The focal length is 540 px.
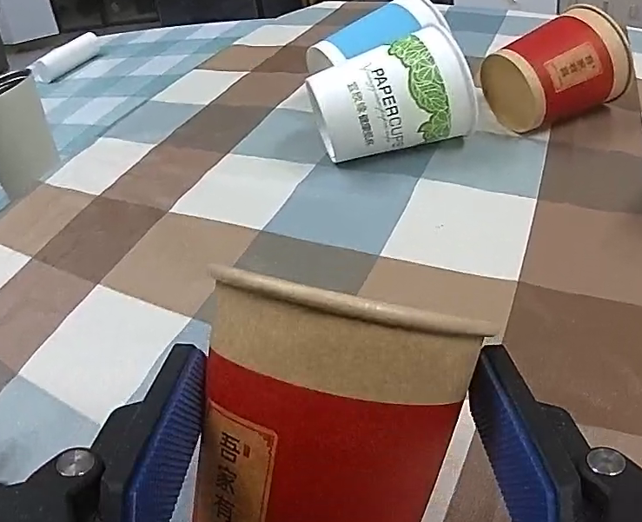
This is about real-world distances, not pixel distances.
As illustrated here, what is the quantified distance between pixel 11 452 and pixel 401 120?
0.25 meters

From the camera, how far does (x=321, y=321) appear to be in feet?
0.30

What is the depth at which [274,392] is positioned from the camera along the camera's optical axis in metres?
0.09

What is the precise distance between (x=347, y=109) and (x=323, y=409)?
8.39 inches

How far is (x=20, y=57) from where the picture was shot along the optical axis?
248.2cm

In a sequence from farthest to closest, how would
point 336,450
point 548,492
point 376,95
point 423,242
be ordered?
point 376,95
point 423,242
point 336,450
point 548,492

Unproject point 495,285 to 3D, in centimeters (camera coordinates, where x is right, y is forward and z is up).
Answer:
(7.5, 22.2, -1.1)

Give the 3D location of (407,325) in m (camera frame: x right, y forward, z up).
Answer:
(0.015, 0.091, -0.011)

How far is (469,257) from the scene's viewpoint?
23.8 cm

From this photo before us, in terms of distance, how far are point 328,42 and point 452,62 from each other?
95 mm

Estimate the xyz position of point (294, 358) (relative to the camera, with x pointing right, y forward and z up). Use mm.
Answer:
(-5, 93, -17)

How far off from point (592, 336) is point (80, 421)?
0.688 ft

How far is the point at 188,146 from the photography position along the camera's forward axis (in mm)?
361

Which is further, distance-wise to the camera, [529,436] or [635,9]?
[635,9]

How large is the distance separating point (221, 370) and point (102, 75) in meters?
0.85

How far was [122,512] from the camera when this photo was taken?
0.233 ft

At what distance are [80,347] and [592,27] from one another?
33.9 cm

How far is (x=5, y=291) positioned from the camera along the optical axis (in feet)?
0.88

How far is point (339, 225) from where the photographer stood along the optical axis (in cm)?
26.9

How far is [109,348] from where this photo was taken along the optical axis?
227mm

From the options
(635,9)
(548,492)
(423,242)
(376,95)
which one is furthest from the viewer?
(635,9)

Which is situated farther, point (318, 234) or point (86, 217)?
point (86, 217)

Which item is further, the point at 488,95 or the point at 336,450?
the point at 488,95
